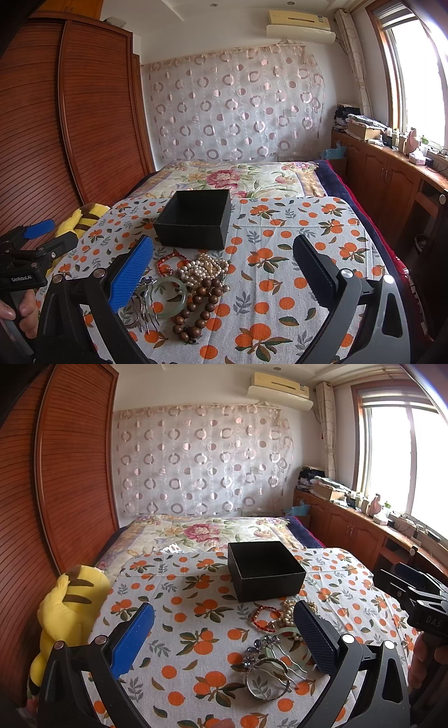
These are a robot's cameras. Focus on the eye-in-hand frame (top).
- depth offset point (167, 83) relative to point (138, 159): 56 cm
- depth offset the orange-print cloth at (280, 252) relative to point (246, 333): 12 cm
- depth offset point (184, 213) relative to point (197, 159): -190 cm
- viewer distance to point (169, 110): 206 cm
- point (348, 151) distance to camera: 147 cm
